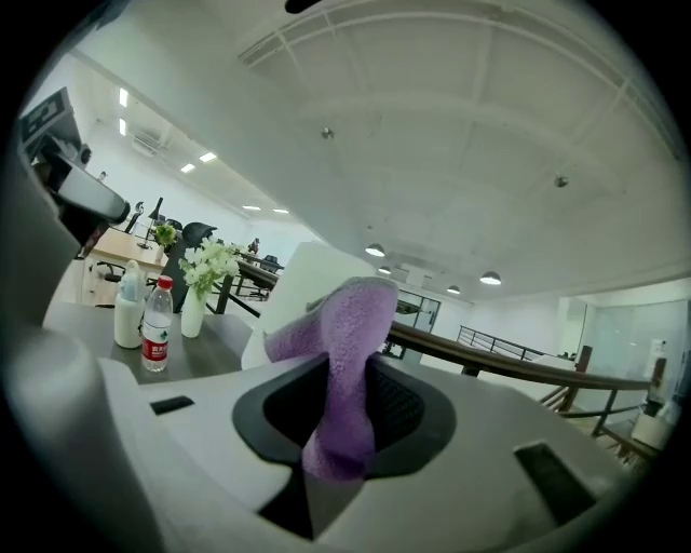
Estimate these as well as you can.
How far does the spot at (402, 173) sit from the spot at (289, 204)? [meters] Number only.

2.42

How far back from the lens is the spot at (288, 190)? [meters] Number only.

3.00

Tell me if the spot at (289, 204) is nearer to the camera than 2 m.

no

is the spot at (364, 161) behind the spot at (271, 286) depth-wise

yes

Would the spot at (442, 185) be more than 1 m from the camera in this shot?

yes

